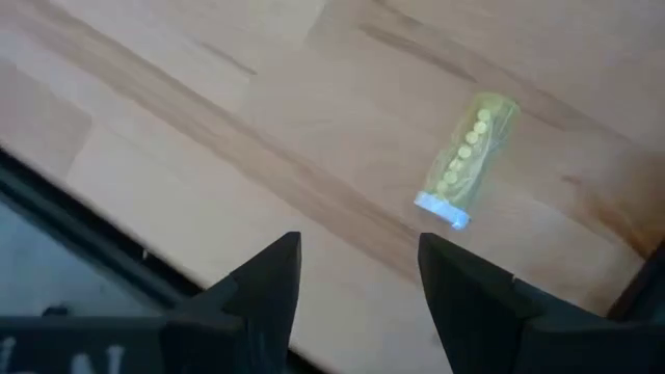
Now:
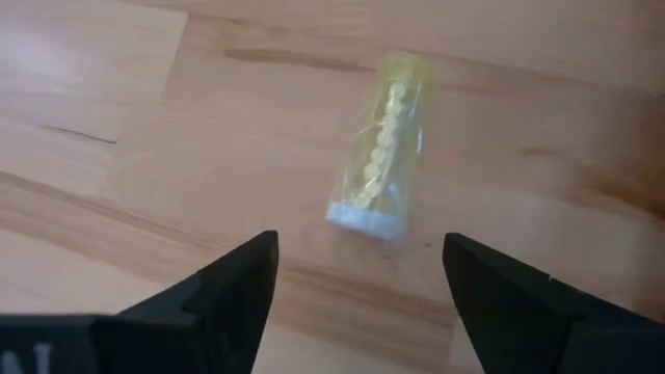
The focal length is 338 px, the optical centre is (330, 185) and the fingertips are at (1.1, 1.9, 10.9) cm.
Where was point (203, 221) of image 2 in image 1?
[314, 158]
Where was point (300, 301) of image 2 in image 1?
[377, 236]
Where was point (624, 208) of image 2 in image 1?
[611, 234]
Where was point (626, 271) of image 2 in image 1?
[593, 276]
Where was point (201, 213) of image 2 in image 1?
[313, 151]
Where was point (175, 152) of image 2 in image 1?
[302, 98]
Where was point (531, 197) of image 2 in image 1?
[554, 212]
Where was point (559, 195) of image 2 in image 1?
[572, 214]
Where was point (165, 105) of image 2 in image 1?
[302, 56]
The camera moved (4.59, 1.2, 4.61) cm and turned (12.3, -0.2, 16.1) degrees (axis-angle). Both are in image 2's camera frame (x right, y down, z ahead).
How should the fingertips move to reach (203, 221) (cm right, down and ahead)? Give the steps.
Same point in image 1: (314, 158)
Lens distortion: small
Without the rotation = (314, 158) rotated by (-12.3, 0.2, -16.1) degrees = (318, 235)
Shift in x = 318 − 203 = 115 px
Pixels from centre = 318 − 330 = -12 px
Depth = (focal length × move right − pixels from centre × move ahead) / shift = (338 × 4.59 − (-12) × 4.61) / 115 = (1551.42 − (-55.32)) / 115 = 1606.74 / 115 = 14.0 cm
Right of the camera = (x − centre x) × depth / focal length = (203 − 330) × 14.0 / 338 = -5.3 cm
Down from the camera = (y − centre y) × depth / focal length = (221 − 185) × 14.0 / 338 = 1.5 cm
From the fingertips = (right, down, depth) − fingertips = (-5.3, 1.5, 14.0) − (1.1, 1.9, 10.9) = (-6.4, -0.4, 3.1) cm
Is that point where the fingertips would close? no
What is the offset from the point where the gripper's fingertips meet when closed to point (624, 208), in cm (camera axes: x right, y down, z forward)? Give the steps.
Same point in image 1: (611, 234)
Lens distortion: small
Without the rotation = (611, 234) rotated by (-12.3, 0.2, -16.1) degrees = (634, 226)
Shift in y = 226 − 208 = 18 px
Pixels from centre = 226 − 185 = 41 px
Depth = (focal length × move down − pixels from centre × move ahead) / shift = (338 × 1.2 − 41 × 4.61) / 18 = (405.6 − 189.01) / 18 = 216.59 / 18 = 12.0 cm
Right of the camera ≈ 10.6 cm
Down from the camera ≈ 0.8 cm
From the fingertips = (right, down, depth) − fingertips = (10.6, 0.8, 12.0) − (1.1, 1.9, 10.9) = (9.5, -1.1, 1.1) cm
Is that point where the fingertips would close? no
